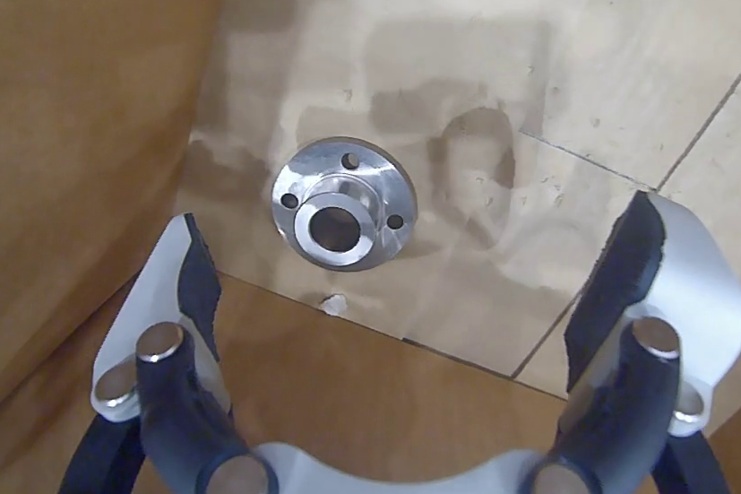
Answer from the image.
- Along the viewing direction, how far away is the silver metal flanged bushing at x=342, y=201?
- 163 mm.
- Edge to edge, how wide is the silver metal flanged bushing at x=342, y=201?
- 56 mm
